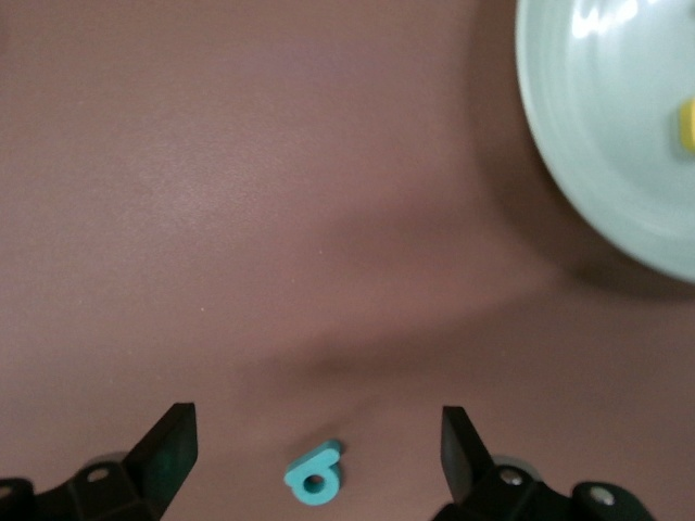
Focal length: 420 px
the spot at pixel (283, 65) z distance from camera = 18.5 cm
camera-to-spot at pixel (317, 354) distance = 20.6 cm
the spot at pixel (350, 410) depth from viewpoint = 21.1 cm
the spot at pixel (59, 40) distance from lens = 18.7 cm
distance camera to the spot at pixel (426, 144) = 18.8 cm
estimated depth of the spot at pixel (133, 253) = 20.2 cm
